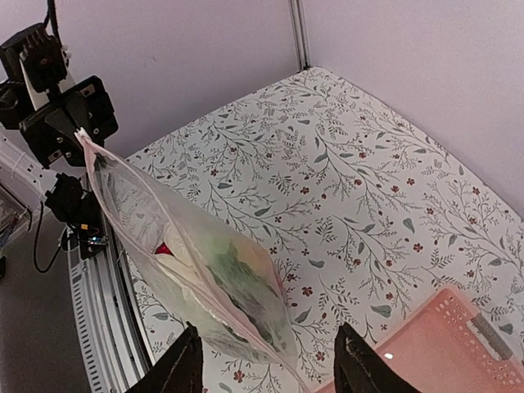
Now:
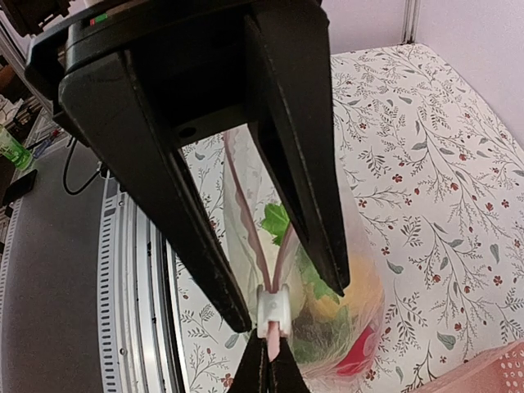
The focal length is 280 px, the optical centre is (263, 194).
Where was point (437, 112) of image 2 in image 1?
[334, 124]
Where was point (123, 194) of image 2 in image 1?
[85, 261]
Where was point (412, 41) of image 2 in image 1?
[308, 66]
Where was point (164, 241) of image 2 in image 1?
[127, 291]
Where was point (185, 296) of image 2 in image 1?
[152, 331]
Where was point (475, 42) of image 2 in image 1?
[356, 52]
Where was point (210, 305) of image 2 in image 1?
[173, 333]
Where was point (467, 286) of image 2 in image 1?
[388, 260]
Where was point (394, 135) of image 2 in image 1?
[297, 155]
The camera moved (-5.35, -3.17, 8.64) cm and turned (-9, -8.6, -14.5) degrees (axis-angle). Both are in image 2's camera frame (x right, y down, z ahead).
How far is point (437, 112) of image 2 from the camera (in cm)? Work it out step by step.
Match in image 1: (334, 124)
Lens distortion: too large to triangulate
Depth ≈ 48.2 cm
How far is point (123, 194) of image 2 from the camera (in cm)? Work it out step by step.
Match in image 1: (85, 261)
Lens distortion: too large to triangulate
Depth ≈ 50.7 cm
